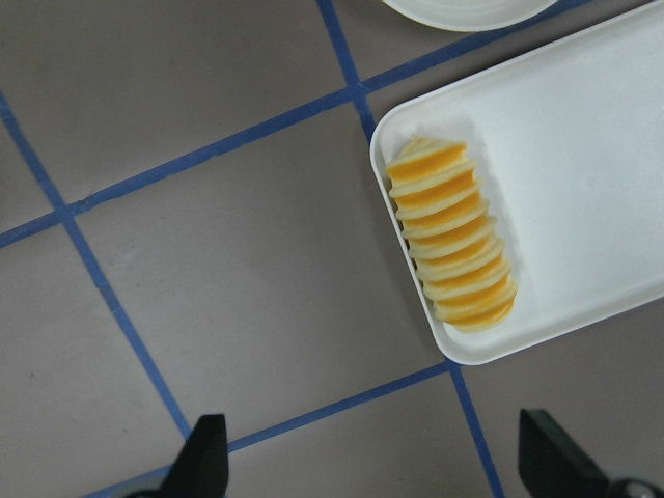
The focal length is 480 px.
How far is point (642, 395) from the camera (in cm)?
43.0
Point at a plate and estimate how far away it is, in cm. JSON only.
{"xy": [558, 123], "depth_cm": 35.8}
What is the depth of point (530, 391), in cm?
42.3
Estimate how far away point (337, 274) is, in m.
0.385
